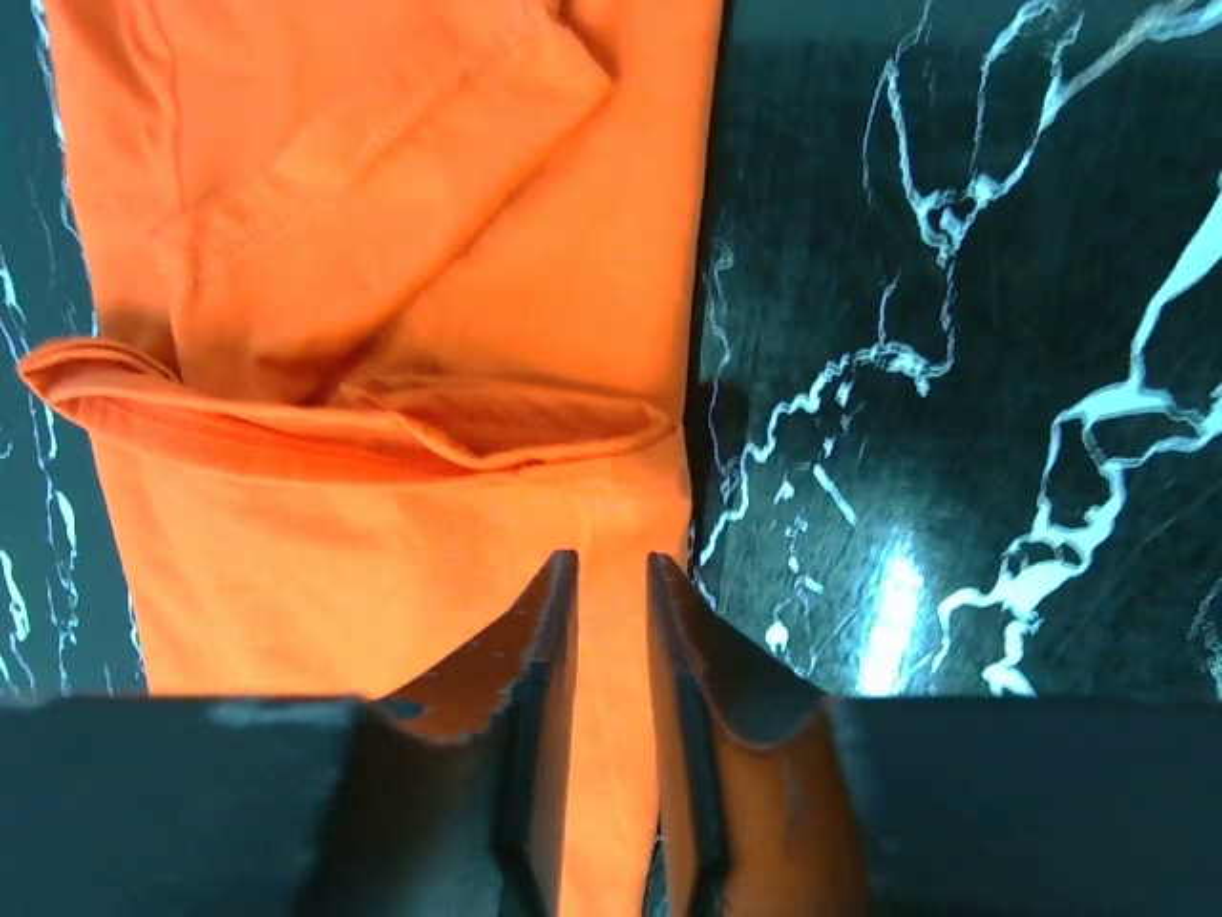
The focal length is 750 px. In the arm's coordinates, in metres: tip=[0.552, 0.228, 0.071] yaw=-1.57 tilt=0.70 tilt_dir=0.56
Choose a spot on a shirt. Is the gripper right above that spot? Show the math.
Shirt: at (382, 247)
Going straight down, the gripper lands at: (678, 503)
Gap right in the picture ~ -0.084 m
Gap up in the picture ~ 0.061 m
Picture right, in the arm's axes = (cos(yaw), sin(yaw)) = (cos(-1.57), sin(-1.57)) = (0.001, -1.000)
Picture up, in the arm's axes = (-sin(yaw), cos(yaw)) = (1.000, 0.001)
Move = gap right * picture right + gap up * picture up = -0.084 * (0.001, -1.000) + 0.061 * (1.000, 0.001) = (0.061, 0.084) m
Goal = tip + move = (0.552, 0.228) + (0.061, 0.084) = (0.613, 0.312) m
Length of the move = sqrt(0.061**2 + 0.084**2) = 0.104 m
Lined up (within 0.02 m)? 0.104 >= 0.02, so no
